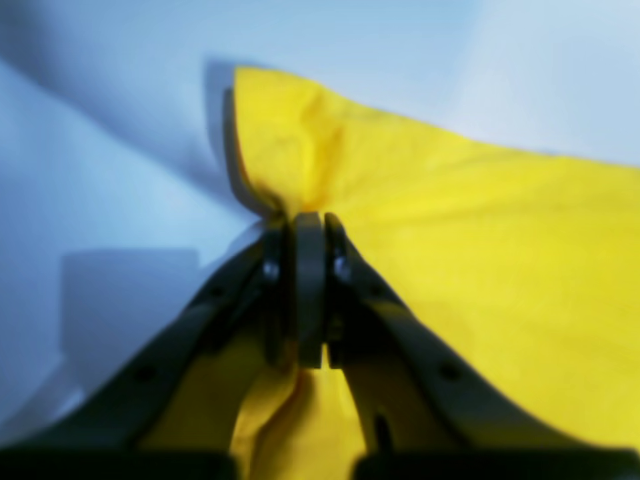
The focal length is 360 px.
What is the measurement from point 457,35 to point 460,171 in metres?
0.05

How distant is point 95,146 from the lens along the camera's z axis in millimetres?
122

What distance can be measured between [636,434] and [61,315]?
0.21 metres

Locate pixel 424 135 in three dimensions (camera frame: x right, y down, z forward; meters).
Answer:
(0.037, -0.037, 0.131)

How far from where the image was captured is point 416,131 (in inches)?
5.12

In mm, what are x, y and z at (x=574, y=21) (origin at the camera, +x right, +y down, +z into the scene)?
(92, -80, 136)

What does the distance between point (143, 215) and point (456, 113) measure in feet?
0.38

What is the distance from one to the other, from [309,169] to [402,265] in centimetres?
4.9

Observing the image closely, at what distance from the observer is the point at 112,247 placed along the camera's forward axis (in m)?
0.12

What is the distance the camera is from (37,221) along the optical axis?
12.1 centimetres

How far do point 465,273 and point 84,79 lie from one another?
153mm

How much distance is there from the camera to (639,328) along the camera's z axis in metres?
0.14

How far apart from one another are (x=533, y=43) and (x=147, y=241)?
154 millimetres

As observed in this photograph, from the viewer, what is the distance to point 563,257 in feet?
0.45

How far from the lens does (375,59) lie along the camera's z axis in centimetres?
12.8

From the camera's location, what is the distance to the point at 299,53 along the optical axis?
12.7cm

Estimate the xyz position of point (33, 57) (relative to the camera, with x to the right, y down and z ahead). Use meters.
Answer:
(-0.102, -0.065, 0.123)

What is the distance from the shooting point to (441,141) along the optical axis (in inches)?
5.18
